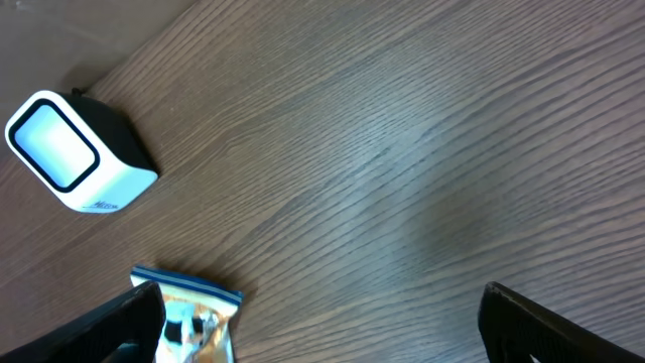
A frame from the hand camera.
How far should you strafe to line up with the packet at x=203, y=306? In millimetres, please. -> From here, 126 millimetres to the left.
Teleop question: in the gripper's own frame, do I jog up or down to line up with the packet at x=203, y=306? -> It's down.
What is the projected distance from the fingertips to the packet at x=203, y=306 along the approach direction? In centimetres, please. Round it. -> 19 centimetres from the fingertips.
